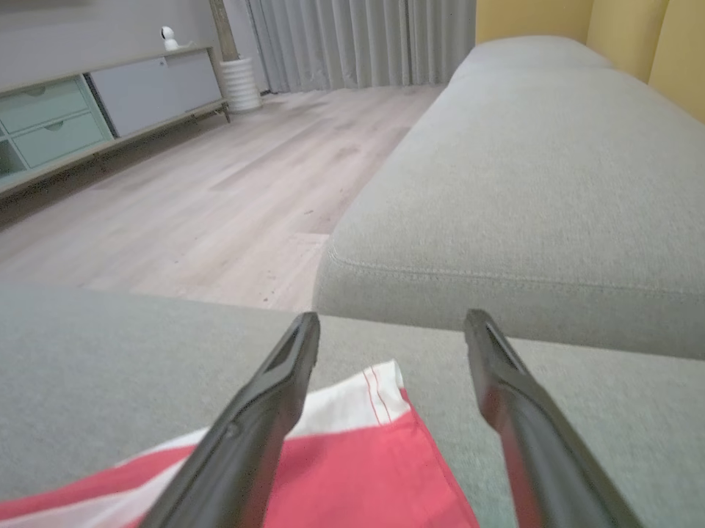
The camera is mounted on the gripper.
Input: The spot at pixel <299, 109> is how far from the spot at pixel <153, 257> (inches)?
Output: about 81.9 inches
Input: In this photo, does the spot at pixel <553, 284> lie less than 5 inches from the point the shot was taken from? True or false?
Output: false
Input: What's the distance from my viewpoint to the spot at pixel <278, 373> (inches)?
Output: about 3.3 inches
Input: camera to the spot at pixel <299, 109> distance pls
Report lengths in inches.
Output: about 114.6 inches
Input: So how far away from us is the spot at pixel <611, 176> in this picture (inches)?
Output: about 15.4 inches
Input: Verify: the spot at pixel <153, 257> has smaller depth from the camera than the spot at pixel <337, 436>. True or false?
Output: false
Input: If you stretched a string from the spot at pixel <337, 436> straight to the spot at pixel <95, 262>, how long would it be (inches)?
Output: about 53.4 inches
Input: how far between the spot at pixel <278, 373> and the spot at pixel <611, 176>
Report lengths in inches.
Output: about 18.0 inches
